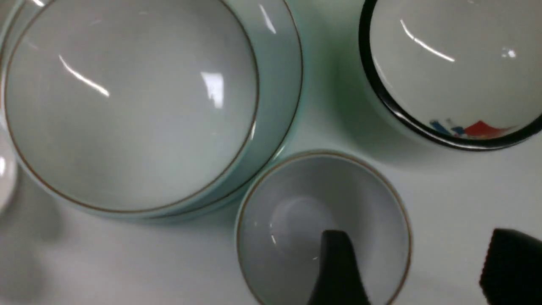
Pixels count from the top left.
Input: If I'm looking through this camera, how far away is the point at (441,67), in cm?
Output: roughly 22.8 cm
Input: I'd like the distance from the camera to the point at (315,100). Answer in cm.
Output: roughly 25.2 cm
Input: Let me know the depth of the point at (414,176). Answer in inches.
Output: roughly 9.6 in
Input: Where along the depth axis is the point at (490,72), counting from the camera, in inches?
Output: roughly 8.7 in
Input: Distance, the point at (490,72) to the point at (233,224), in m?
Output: roughly 0.175 m
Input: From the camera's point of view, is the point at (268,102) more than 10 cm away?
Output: yes
